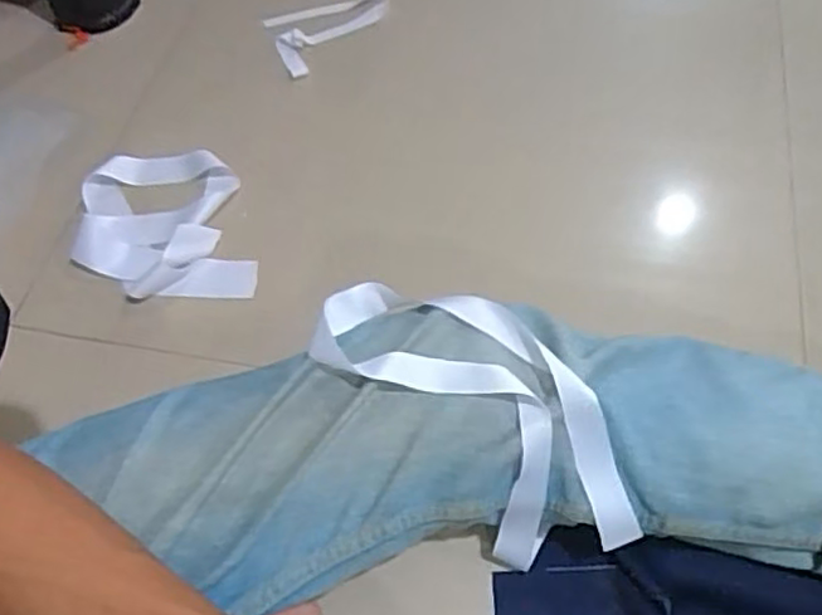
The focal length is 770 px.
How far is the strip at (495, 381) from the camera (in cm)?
45.8
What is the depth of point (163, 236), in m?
0.628
